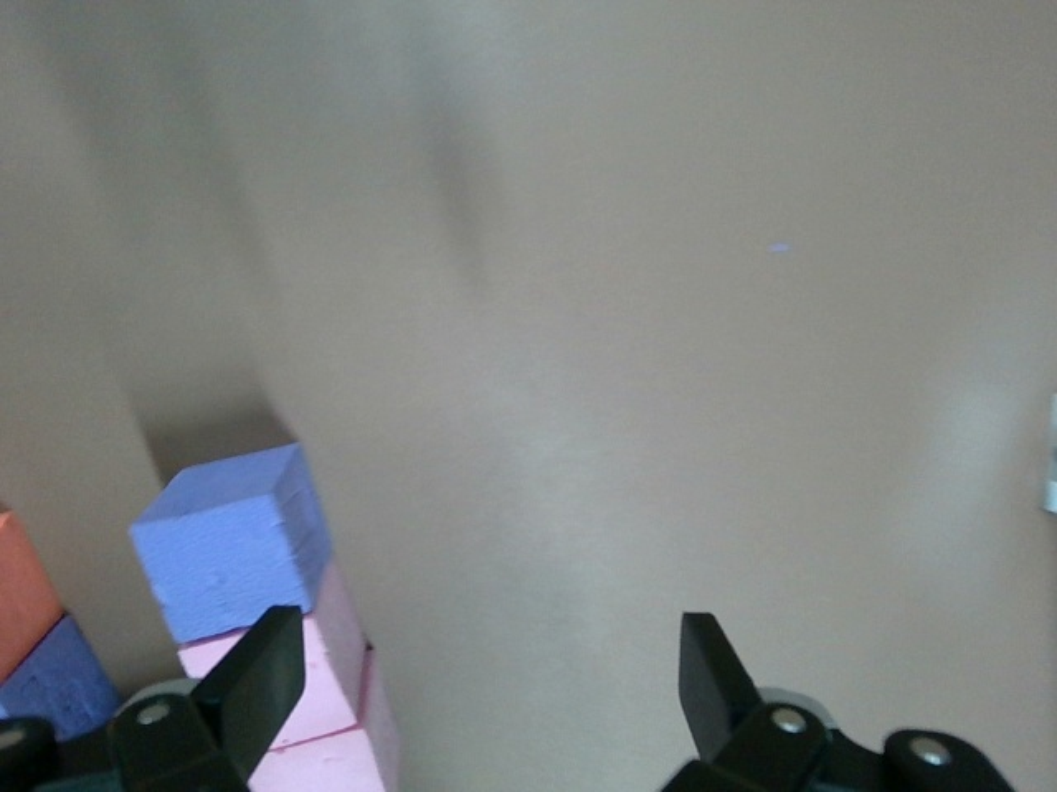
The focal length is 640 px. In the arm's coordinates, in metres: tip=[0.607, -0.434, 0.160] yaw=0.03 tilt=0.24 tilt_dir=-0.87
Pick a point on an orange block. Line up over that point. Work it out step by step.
Orange block: at (30, 609)
Going straight down, the gripper lands at: (461, 435)
Gap right in the picture ≈ -0.207 m
Gap up in the picture ≈ -0.066 m
Picture right, in the arm's axes = (cos(yaw), sin(yaw)) = (cos(0.03), sin(0.03)) = (1.000, 0.030)
Picture up, in the arm's axes = (-sin(yaw), cos(yaw)) = (-0.030, 1.000)
Move = gap right * picture right + gap up * picture up = -0.207 * (1.000, 0.030) + (-0.066) * (-0.030, 1.000) = (-0.205, -0.072) m
Goal = tip + move = (0.607, -0.434) + (-0.205, -0.072) = (0.402, -0.506) m
Distance to move = sqrt((-0.205)^2 + (-0.072)^2) = 0.217 m
Lined up before the move (within 0.02 m)? 0.217 >= 0.02, so no
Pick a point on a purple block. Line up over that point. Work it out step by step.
Purple block: at (233, 543)
Going straight down, the gripper lands at: (461, 435)
Gap right in the picture ≈ -0.096 m
Gap up in the picture ≈ -0.017 m
Picture right, in the arm's axes = (cos(yaw), sin(yaw)) = (cos(0.03), sin(0.03)) = (1.000, 0.030)
Picture up, in the arm's axes = (-sin(yaw), cos(yaw)) = (-0.030, 1.000)
Move = gap right * picture right + gap up * picture up = -0.096 * (1.000, 0.030) + (-0.017) * (-0.030, 1.000) = (-0.095, -0.020) m
Goal = tip + move = (0.607, -0.434) + (-0.095, -0.020) = (0.512, -0.454) m
Distance to move = sqrt((-0.095)^2 + (-0.020)^2) = 0.097 m
Lined up before the move (within 0.02 m)? 0.097 >= 0.02, so no
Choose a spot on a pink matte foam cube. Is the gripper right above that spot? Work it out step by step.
Pink matte foam cube: at (336, 644)
Going straight down, the gripper lands at: (461, 435)
Gap right in the picture ≈ -0.064 m
Gap up in the picture ≈ -0.082 m
Picture right, in the arm's axes = (cos(yaw), sin(yaw)) = (cos(0.03), sin(0.03)) = (1.000, 0.030)
Picture up, in the arm's axes = (-sin(yaw), cos(yaw)) = (-0.030, 1.000)
Move = gap right * picture right + gap up * picture up = -0.064 * (1.000, 0.030) + (-0.082) * (-0.030, 1.000) = (-0.062, -0.084) m
Goal = tip + move = (0.607, -0.434) + (-0.062, -0.084) = (0.545, -0.518) m
Distance to move = sqrt((-0.062)^2 + (-0.084)^2) = 0.104 m
Lined up (within 0.02 m)? 0.104 >= 0.02, so no
